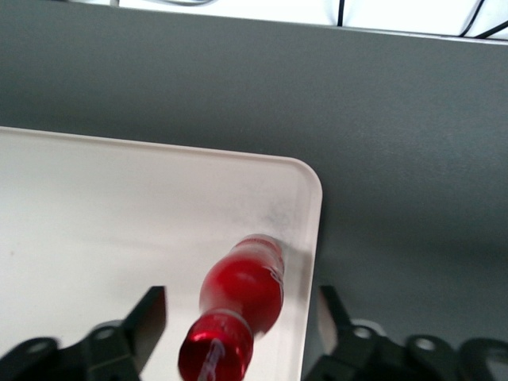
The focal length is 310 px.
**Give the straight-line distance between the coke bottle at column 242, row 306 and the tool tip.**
~0.2 inches

